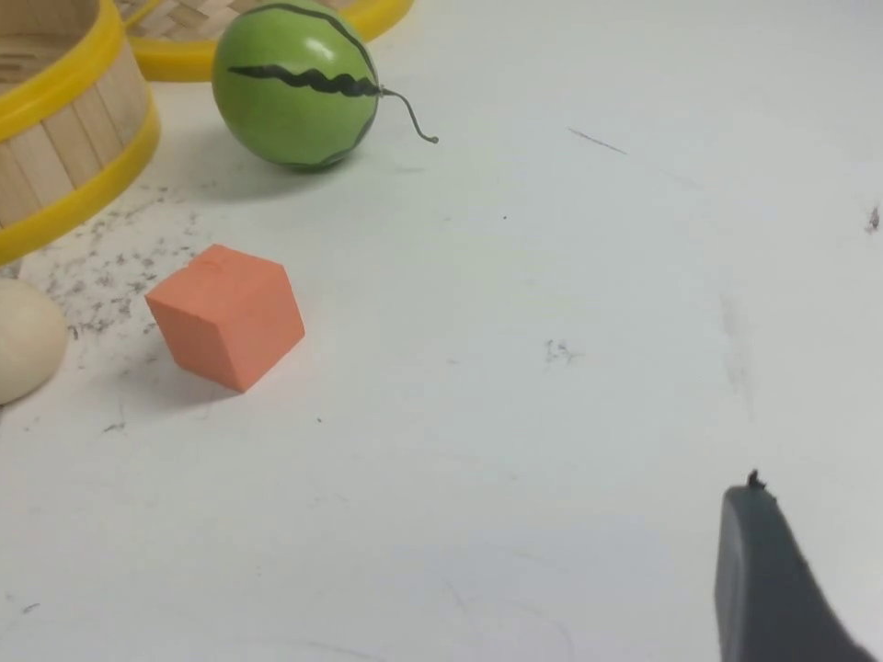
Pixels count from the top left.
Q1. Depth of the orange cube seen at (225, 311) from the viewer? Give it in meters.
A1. The camera is 0.292 meters from the orange cube seen at (225, 311).

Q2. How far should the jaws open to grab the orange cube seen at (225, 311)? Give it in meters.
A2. Best guess: 0.054 meters.

